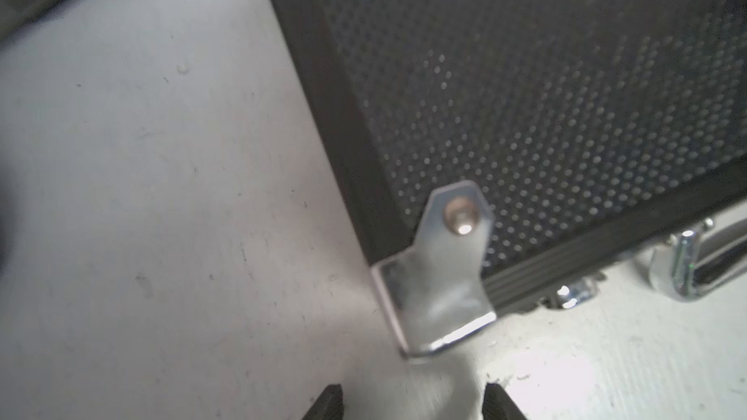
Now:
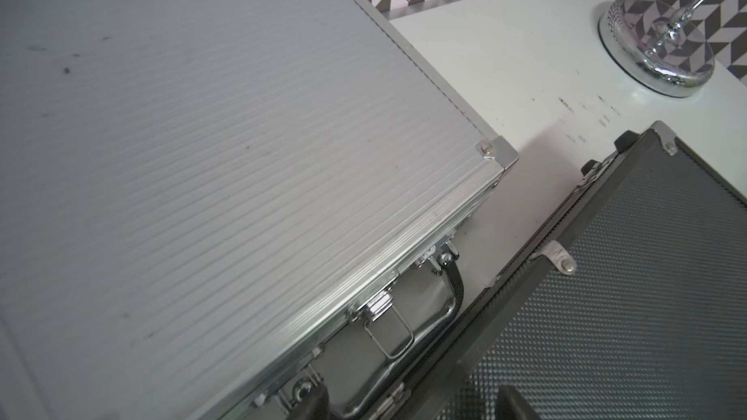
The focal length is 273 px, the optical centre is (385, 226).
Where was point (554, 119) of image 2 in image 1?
out of view
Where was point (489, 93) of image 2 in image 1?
out of view
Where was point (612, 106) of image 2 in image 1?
out of view
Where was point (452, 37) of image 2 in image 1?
out of view
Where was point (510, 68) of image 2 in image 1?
out of view
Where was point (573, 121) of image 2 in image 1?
out of view
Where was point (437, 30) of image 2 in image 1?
out of view
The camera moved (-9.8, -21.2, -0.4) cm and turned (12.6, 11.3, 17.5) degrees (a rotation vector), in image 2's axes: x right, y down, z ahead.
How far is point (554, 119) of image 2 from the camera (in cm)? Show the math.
In image 1: out of view, so can't triangulate
Estimated depth ≈ 26.9 cm
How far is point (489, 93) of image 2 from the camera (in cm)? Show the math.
In image 1: out of view, so can't triangulate
Estimated depth ≈ 26.4 cm
